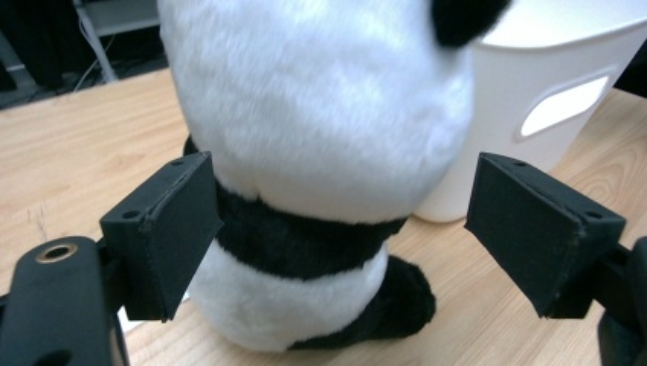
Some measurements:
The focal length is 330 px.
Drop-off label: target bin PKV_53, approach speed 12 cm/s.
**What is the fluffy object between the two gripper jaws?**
It is a plush toy panda.

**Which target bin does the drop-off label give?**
The target bin is PKV_53.

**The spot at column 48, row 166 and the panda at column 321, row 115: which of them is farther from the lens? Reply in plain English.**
Out of the spot at column 48, row 166 and the panda at column 321, row 115, the one further from the camera is the spot at column 48, row 166.

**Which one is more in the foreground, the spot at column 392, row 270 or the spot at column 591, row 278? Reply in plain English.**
Of the spot at column 392, row 270 and the spot at column 591, row 278, the shallower in depth is the spot at column 591, row 278.

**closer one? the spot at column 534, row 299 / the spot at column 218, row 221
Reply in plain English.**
When the spot at column 534, row 299 and the spot at column 218, row 221 are compared by distance to the camera, the closer is the spot at column 534, row 299.

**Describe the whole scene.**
A soft black and white toy sits on a light wooden surface, with a dark gripper jaw on each side of it. Behind it to the right is a white container with an opening in its side. The far left background is dark, with part of a light-coloured frame and some cables.

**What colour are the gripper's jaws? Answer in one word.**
Black

